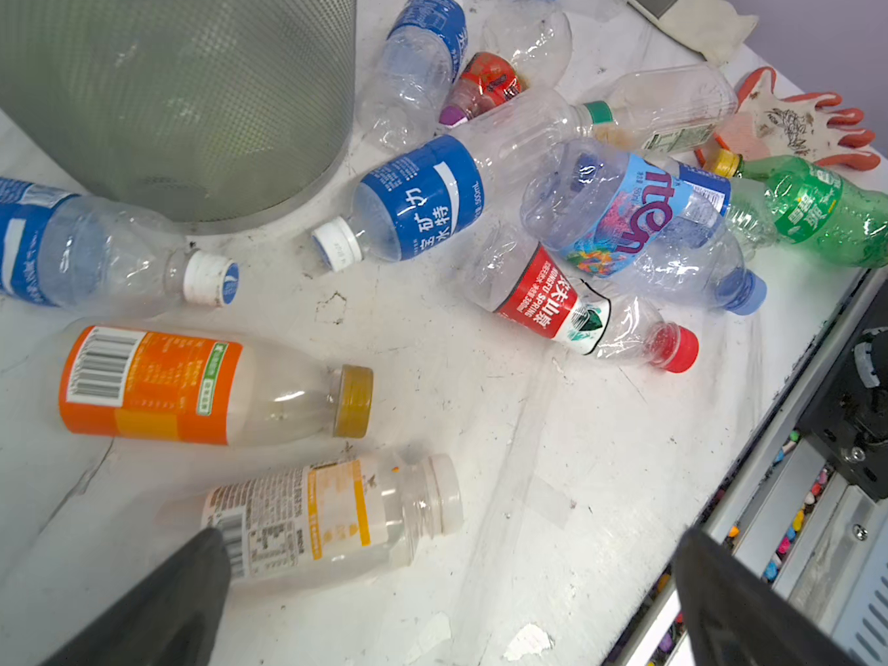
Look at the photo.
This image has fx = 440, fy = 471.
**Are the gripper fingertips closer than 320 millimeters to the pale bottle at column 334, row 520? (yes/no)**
Yes.

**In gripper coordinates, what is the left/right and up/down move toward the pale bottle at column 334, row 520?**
Left 56 millimeters and down 95 millimeters.

